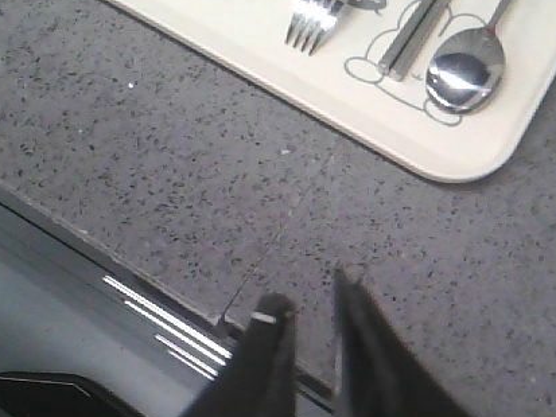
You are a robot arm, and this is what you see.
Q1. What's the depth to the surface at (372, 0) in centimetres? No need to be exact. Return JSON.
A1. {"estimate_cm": 36}

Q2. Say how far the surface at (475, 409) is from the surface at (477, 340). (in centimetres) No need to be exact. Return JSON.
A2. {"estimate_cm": 3}

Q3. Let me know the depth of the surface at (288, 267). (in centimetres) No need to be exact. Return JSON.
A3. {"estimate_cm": 31}

